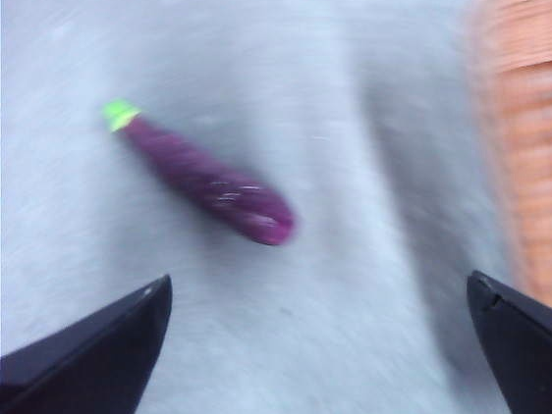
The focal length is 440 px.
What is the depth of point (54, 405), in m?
0.080
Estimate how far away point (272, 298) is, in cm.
33.2
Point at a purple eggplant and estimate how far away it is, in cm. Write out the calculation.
Pixel: (243, 202)
Edge pixels: (183, 193), (208, 153)
Size in pixels = √((208 - 183)² + (193 - 153)²) = 47 px
True size ≈ 3.5 cm
Distance = focal length · true size / size in pixels = 440 · 3.5 / 47 = 32.8 cm
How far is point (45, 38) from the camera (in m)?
0.368
